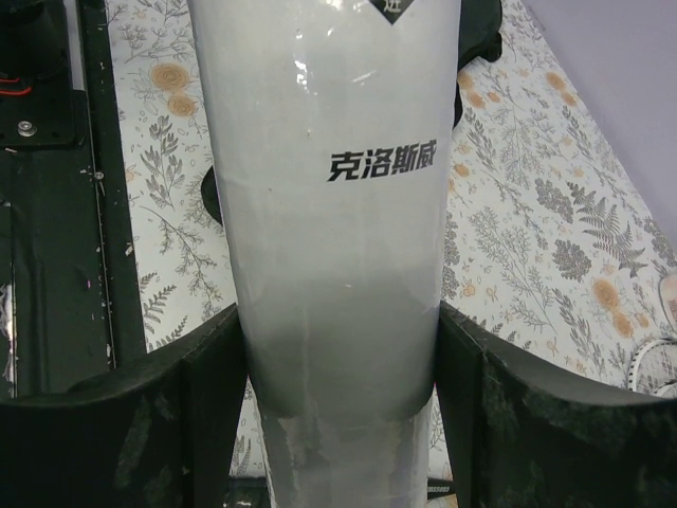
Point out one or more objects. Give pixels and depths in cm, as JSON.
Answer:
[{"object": "tube", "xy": [339, 212], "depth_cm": 8.9}]

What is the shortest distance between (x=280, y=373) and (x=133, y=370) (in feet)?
0.12

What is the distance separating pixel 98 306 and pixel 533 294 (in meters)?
0.44

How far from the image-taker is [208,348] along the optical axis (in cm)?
10.1

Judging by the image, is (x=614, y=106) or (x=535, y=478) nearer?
(x=535, y=478)

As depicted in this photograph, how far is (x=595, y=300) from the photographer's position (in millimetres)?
506

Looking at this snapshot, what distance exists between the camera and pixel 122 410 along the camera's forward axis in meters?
0.06

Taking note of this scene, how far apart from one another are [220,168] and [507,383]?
0.08 m

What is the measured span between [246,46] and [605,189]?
0.67m

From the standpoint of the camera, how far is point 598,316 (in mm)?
496

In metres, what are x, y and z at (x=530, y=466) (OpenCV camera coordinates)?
(0.031, 0.035, 0.068)

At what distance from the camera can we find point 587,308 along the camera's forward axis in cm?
49.6

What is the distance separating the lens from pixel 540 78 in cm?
68.0

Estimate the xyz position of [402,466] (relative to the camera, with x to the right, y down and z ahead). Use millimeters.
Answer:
(18, 62, 123)

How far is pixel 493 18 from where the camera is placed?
66.1 cm

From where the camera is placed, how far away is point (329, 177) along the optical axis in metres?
0.09

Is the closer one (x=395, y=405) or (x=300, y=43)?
(x=300, y=43)
